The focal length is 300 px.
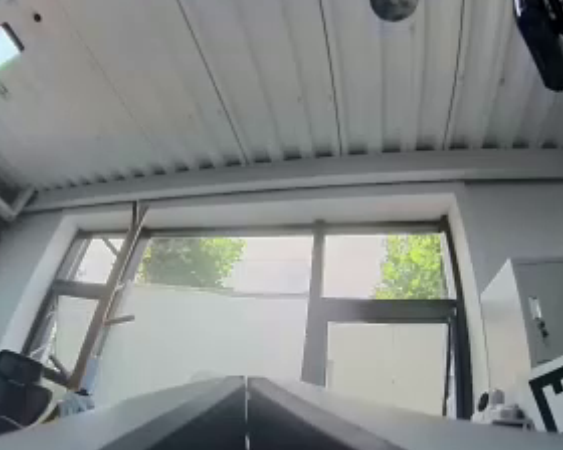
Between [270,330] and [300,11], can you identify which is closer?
[300,11]

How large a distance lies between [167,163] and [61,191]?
1537 mm

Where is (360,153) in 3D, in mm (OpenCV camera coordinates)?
(594, -530, 2223)

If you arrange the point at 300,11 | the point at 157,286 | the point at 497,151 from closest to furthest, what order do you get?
the point at 300,11 < the point at 497,151 < the point at 157,286

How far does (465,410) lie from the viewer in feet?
4.716

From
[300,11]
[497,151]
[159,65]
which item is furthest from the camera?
[497,151]

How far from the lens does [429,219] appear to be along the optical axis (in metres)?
2.265

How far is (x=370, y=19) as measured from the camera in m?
1.427

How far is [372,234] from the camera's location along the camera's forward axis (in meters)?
2.348

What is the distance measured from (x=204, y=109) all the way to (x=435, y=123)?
1.581 meters

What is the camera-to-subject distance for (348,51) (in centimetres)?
159.5

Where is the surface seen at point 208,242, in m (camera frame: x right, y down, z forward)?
(-0.649, 0.152, 2.633)

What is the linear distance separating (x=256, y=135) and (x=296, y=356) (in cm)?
158.2

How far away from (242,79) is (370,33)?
0.808 metres

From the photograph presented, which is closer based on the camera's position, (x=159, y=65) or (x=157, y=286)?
(x=159, y=65)

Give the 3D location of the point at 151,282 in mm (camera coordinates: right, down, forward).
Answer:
(-1145, 512, 2512)

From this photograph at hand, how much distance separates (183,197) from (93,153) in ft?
3.220

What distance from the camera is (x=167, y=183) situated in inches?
98.46

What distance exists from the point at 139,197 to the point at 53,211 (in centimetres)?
130.9

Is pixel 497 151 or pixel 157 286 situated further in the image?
pixel 157 286

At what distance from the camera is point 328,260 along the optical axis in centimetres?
229.9

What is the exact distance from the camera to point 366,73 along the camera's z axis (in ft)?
5.568

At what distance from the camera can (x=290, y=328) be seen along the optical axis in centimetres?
206.0
